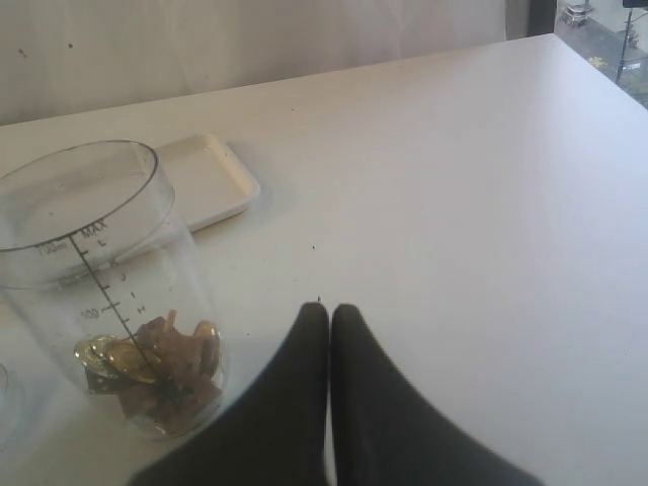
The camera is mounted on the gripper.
Query: Suppose the lens faces south horizontally: is the measuring cup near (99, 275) more to the east or west of the image centre?
Result: east
Query: Placing a thin print of this photo face up on a lightbox and looking down, which side would the measuring cup appear on: left or right?
Result: left
